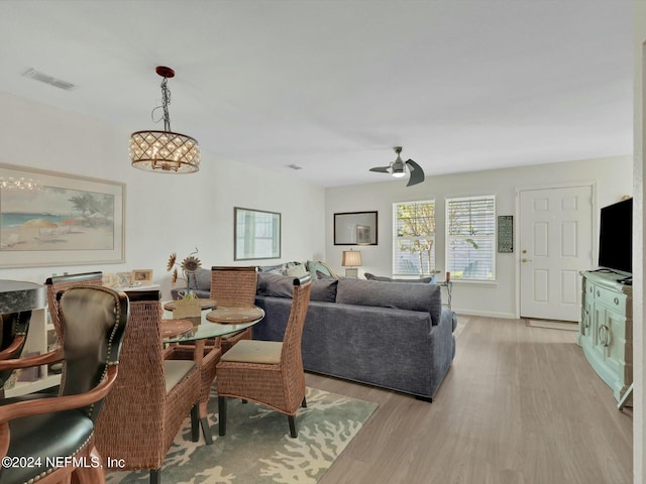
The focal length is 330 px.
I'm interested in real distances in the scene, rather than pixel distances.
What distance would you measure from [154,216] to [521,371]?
4.26 metres

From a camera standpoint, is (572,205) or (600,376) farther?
(572,205)

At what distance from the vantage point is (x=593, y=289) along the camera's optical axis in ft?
11.1

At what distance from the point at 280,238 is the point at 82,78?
3.71m

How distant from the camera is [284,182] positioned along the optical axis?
19.7ft

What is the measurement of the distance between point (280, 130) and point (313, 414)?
287 cm

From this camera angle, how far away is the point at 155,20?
186cm

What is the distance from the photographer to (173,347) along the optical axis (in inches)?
101

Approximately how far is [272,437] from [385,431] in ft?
2.41

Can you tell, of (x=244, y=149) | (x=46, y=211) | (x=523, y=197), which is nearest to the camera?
(x=46, y=211)

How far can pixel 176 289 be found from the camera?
13.0ft

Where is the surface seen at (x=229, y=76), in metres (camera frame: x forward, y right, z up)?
(2.48, -0.71, 1.26)

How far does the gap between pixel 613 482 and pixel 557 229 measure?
13.9ft

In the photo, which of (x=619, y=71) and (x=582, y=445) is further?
(x=619, y=71)

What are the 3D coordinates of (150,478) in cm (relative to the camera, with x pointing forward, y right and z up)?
(159, -84, -115)

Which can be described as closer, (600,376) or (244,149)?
(600,376)

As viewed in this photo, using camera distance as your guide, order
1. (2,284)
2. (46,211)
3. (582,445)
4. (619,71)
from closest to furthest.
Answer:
(2,284) → (582,445) → (619,71) → (46,211)

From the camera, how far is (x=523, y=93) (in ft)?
9.08

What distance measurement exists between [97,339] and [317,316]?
2.01m

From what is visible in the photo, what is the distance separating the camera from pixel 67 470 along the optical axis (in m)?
0.97

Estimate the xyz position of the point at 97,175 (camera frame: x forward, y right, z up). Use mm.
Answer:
(3338, -2299, 674)

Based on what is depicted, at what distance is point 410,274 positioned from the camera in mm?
6254

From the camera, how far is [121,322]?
1.08 metres
